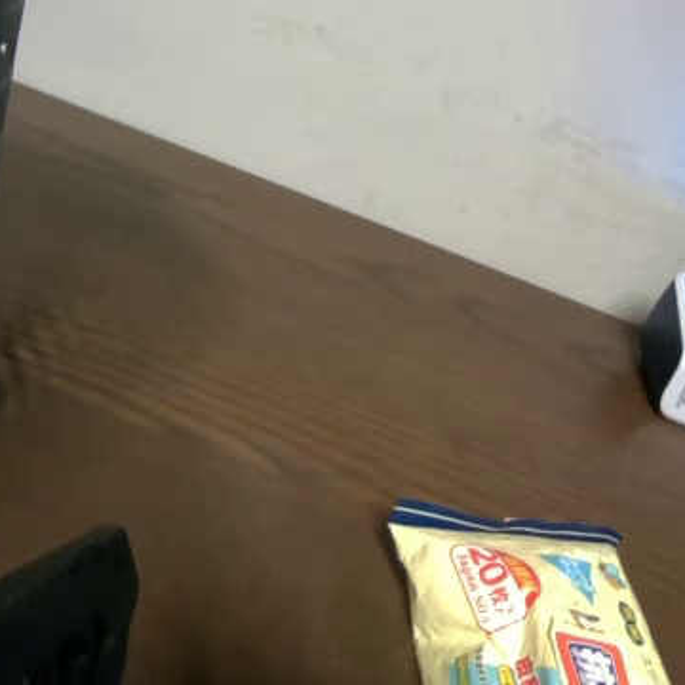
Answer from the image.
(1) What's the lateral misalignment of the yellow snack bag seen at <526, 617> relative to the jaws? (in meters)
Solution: 0.043 to the right
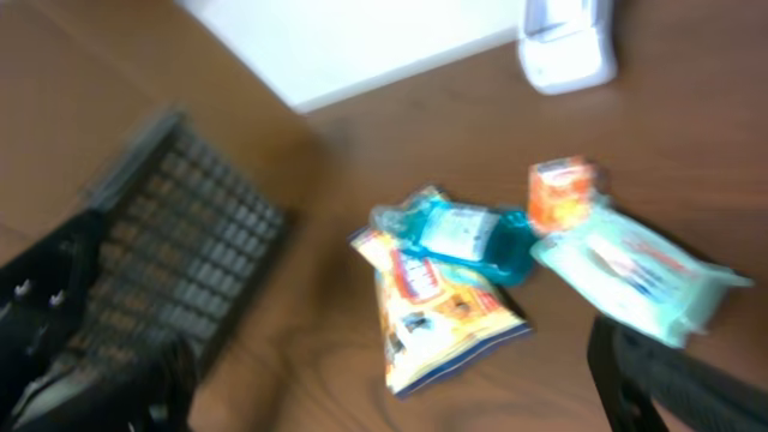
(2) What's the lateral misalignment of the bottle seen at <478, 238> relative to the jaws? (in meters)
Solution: 0.093 to the right
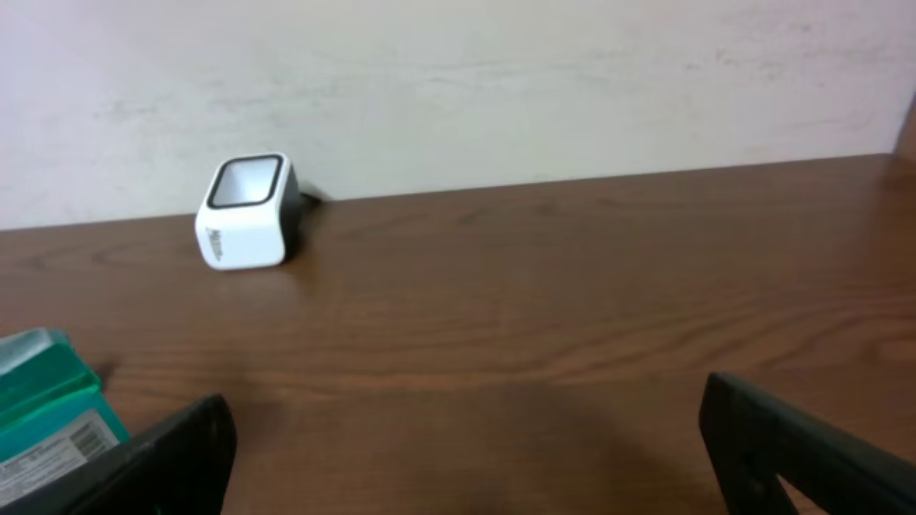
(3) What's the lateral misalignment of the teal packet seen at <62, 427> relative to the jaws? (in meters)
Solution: 0.166 to the left
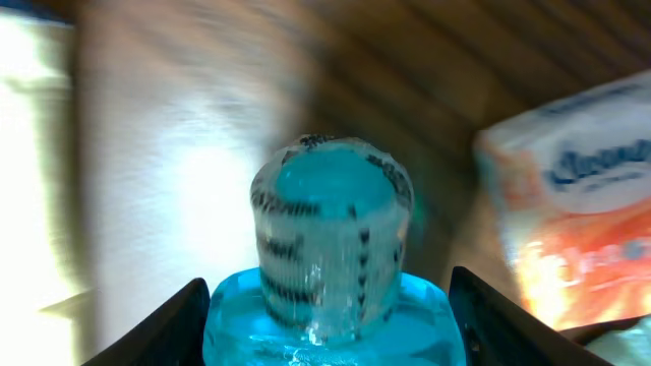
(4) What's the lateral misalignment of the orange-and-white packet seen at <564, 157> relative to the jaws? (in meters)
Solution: 0.065 to the right
